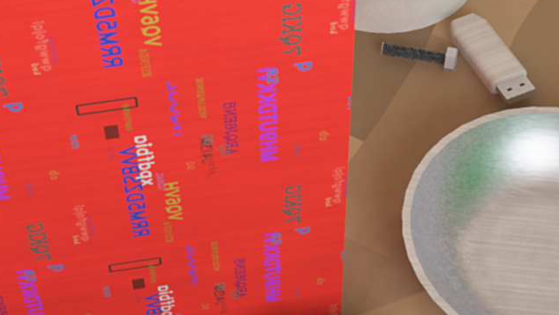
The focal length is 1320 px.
Which one is more in the foreground, the bolt seen at (423, 54) or the point at (5, 284)? -> The point at (5, 284)
Of the bowl seen at (535, 232) and the point at (196, 163), which lies nearer to the camera? -> The point at (196, 163)
I want to know how far the plug seen at (490, 58) is from the point at (244, 167). I need it in cm. Round it. -> 19 centimeters
Can you measure the bolt seen at (423, 54) to the point at (382, 7) (cm)? Round it. -> 3 centimeters
Is the plug seen at (490, 58) in excess of 35 centimeters from the lens? Answer yes or no. -> Yes
Please report the distance between the lens and the point at (412, 189). I need it in cm. Round it. -> 50 centimeters
What distance separates the point at (382, 7) from the camera (cm)? Round it. -> 58 centimeters
How far does the point at (243, 36) lie from the point of view of this shot (cm)? Round it. -> 37 centimeters
